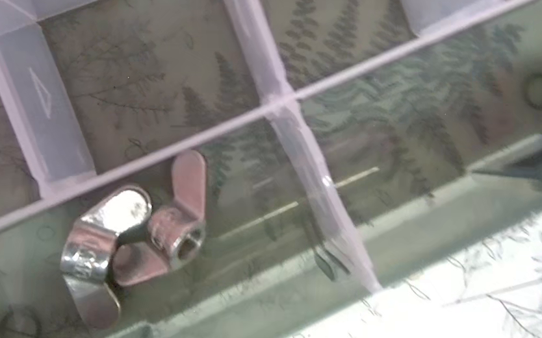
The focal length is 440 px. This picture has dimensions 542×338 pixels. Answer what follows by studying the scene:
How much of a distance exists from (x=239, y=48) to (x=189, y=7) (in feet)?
0.084

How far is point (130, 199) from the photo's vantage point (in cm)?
16.0

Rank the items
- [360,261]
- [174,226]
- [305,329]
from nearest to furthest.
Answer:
1. [360,261]
2. [174,226]
3. [305,329]

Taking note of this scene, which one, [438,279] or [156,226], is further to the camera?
[438,279]

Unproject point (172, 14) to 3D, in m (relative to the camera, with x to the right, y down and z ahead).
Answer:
(-0.040, -0.059, 0.172)

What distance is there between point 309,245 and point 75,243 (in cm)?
8.9

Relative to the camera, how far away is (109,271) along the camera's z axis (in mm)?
165

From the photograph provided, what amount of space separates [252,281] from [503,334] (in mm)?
112

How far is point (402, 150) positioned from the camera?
7.35 inches

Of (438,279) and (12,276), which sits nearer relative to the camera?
(12,276)

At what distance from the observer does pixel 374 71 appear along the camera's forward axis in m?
0.182

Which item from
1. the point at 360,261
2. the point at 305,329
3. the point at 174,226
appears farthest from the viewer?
the point at 305,329

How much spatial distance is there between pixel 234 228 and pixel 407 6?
0.114 metres

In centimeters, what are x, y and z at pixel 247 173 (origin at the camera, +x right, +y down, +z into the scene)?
(-1.0, 0.1, 17.9)

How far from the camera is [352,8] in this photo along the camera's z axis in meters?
0.180

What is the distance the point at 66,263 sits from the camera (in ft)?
0.513

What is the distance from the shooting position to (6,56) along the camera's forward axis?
12.0 centimetres

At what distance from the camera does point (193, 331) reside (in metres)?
0.179

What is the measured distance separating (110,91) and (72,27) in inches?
1.08

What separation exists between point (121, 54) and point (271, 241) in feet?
0.306

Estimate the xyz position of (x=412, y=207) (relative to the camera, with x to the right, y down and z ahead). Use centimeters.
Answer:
(6.0, 1.5, 18.9)

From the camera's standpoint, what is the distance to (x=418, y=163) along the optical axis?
188 mm
